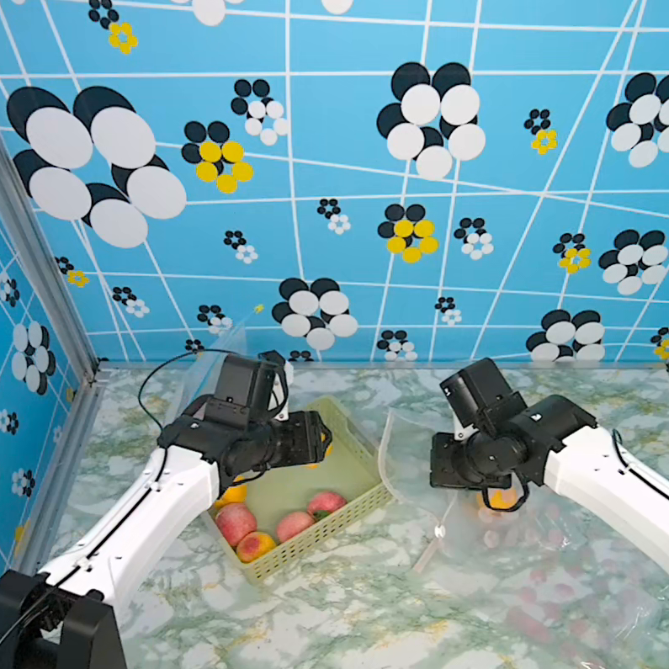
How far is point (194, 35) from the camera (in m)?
0.820
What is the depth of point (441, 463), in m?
0.761
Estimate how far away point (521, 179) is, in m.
0.973
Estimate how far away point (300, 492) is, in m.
1.018
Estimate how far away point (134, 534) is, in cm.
50.6
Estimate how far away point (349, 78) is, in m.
0.866
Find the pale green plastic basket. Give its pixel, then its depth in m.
(349, 466), 1.090 m
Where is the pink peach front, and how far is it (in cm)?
(296, 522), 93.7 cm
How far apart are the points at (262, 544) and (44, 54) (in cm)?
73.5
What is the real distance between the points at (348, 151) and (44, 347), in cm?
64.0
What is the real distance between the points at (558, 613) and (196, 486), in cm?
60.7
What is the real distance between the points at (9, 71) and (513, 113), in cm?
70.4
